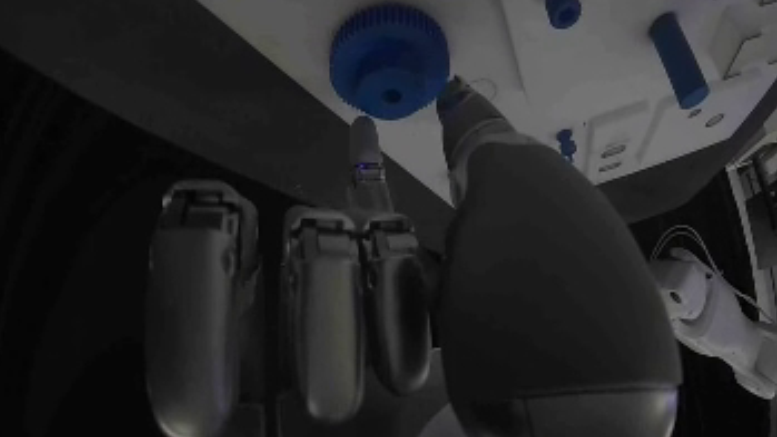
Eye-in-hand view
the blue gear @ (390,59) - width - 2 inches.
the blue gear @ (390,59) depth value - 5 inches.
